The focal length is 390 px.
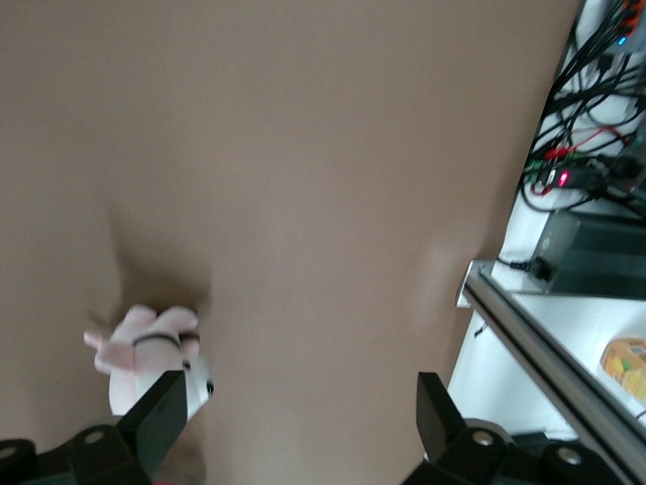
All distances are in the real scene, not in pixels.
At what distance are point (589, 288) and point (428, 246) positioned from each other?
0.258 metres

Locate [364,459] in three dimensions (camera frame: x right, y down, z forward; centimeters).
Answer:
(7.5, 41.1, 75.3)

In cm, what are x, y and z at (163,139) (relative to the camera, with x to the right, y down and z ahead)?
(-19.1, -12.5, 45.6)

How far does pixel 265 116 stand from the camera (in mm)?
461

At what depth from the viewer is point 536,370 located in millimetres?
424

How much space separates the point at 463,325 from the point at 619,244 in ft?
0.826

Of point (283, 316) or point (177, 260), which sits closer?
point (177, 260)

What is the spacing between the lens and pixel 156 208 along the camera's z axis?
48.9cm

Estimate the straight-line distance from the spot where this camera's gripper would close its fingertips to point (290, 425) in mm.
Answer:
581

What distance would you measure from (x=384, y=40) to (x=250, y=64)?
15.4cm

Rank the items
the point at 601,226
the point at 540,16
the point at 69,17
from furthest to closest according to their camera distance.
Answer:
1. the point at 601,226
2. the point at 540,16
3. the point at 69,17

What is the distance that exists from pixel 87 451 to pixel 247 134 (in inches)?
16.22

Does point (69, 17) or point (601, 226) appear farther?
point (601, 226)

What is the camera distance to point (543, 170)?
53.6 centimetres

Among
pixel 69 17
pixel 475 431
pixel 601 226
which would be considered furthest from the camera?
pixel 601 226

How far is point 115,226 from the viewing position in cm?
49.1

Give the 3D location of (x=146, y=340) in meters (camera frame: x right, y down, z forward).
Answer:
(-0.211, 0.109, 0.458)

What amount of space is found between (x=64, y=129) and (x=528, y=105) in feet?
1.840

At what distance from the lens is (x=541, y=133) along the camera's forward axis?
1.710 ft

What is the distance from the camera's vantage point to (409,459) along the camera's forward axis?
0.772 meters

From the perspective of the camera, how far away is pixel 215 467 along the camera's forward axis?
2.307 ft

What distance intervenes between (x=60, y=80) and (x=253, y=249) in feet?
0.935

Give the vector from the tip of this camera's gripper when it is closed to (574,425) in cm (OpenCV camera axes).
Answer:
(23.9, 10.2, 19.2)

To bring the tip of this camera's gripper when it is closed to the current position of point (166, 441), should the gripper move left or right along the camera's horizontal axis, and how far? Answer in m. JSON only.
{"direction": "left", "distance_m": 0.045}

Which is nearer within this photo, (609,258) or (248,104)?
(248,104)

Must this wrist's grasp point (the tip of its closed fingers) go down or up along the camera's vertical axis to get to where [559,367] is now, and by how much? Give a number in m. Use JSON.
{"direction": "down", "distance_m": 0.061}

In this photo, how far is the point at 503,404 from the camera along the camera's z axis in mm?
743
